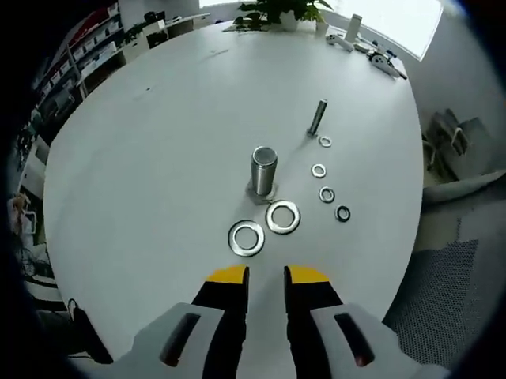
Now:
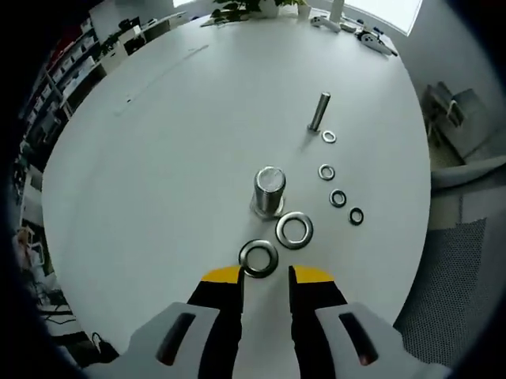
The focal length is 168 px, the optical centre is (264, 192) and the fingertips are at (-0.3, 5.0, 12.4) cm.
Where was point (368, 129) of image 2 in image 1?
[364, 140]
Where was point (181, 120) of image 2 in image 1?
[193, 112]
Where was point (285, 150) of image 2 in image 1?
[283, 148]
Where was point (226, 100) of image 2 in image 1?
[237, 100]
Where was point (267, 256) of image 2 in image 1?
[254, 237]
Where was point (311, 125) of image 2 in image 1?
[309, 129]
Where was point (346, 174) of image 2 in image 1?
[338, 176]
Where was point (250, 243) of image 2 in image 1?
[240, 223]
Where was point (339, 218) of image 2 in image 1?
[326, 213]
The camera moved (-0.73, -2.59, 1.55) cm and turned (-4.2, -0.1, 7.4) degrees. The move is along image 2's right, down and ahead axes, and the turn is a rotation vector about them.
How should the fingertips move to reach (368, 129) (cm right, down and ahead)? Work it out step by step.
Same point in image 1: (364, 140)
Lens distortion: large, but it has little effect on this depth
With the camera's turn undone = (364, 140) rotated by (4.2, 0.1, -7.4) degrees = (359, 113)
Shift in y = 113 − 129 = -16 px
Pixels from centre = 113 − 192 = -79 px
Depth = (focal length × move down − pixels from centre × move ahead) / shift = (168 × (-2.59) − (-79) × 1.55) / (-16) = (-435.12 − (-122.45)) / (-16) = -312.67 / (-16) = 19.5 cm
Right of the camera ≈ 14.8 cm
Down from the camera ≈ -9.0 cm
From the fingertips = (right, down, depth) − fingertips = (14.8, -9.0, 19.5) − (-0.3, 5.0, 12.4) = (15.1, -14.0, 7.1) cm
Between the fingers? no
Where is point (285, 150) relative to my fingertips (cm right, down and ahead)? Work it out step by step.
Same point in image 1: (283, 148)
Lens distortion: small
With the camera's turn undone = (283, 148) rotated by (4.2, 0.1, -7.4) degrees = (277, 132)
Shift in y = 132 − 150 = -18 px
Pixels from centre = 132 − 192 = -60 px
Depth = (focal length × move down − pixels from centre × move ahead) / shift = (168 × (-2.59) − (-60) × 1.55) / (-18) = (-435.12 − (-93)) / (-18) = -342.12 / (-18) = 19.0 cm
Right of the camera ≈ 2.3 cm
Down from the camera ≈ -4.9 cm
From the fingertips = (right, down, depth) − fingertips = (2.3, -4.9, 19.0) − (-0.3, 5.0, 12.4) = (2.6, -9.9, 6.6) cm
Between the fingers? no
